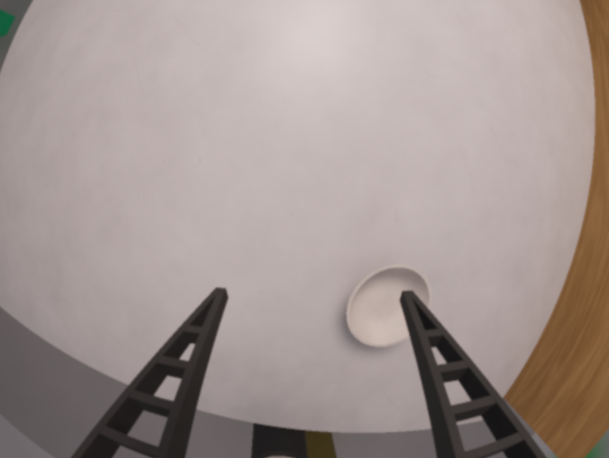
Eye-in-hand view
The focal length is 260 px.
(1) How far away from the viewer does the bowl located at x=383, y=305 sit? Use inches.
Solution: about 10.1 inches
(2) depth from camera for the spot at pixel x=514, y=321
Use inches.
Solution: about 11.3 inches
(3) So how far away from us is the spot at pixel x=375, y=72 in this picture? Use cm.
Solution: about 21.7 centimetres
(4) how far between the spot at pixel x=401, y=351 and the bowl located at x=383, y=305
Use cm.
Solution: about 7.6 centimetres
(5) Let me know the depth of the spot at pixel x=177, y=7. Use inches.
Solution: about 7.3 inches
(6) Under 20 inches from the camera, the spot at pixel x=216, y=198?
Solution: yes
